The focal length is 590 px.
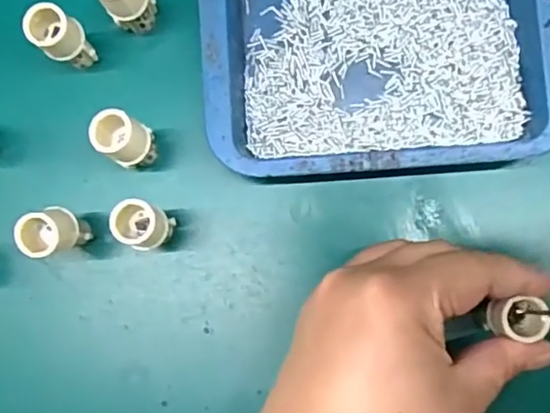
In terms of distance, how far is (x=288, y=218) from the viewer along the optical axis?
0.281m

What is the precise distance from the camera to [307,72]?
0.927ft

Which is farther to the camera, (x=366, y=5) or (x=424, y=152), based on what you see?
(x=366, y=5)

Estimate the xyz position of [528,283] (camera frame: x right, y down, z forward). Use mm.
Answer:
(96, 29, 224)

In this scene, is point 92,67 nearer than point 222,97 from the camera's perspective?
No

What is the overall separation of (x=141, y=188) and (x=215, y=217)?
39 mm

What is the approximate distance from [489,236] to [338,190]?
0.073 metres

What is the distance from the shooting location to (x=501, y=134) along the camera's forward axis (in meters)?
0.268

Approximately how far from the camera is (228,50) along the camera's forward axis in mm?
270

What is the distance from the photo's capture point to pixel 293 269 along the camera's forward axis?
27.7 centimetres

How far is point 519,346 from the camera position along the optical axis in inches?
9.15

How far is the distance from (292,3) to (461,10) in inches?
3.10

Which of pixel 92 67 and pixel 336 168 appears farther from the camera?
pixel 92 67

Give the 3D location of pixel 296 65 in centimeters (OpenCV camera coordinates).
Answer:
(1.0, -6.7, 28.3)

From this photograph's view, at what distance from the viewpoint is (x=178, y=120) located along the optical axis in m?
0.296

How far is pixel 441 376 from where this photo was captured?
0.203 metres

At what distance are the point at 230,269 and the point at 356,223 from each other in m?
0.063

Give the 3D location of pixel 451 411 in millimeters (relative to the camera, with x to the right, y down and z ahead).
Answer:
(61, 71, 204)

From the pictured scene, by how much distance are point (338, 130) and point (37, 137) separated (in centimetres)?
14.8

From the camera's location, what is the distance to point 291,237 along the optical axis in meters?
0.279

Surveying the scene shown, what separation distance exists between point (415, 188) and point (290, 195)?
5.9cm
